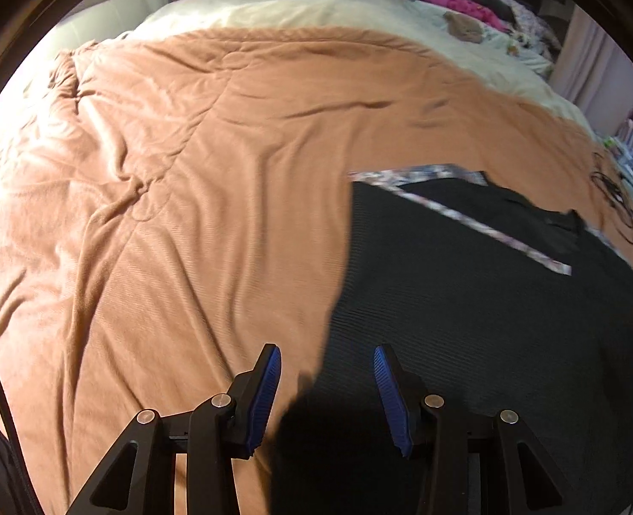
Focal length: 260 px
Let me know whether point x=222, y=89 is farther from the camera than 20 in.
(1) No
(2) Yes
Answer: (1)
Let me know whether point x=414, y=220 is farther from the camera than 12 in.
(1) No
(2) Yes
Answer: (1)
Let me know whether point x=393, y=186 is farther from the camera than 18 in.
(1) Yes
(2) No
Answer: (2)
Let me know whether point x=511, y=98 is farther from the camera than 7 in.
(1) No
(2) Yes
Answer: (2)
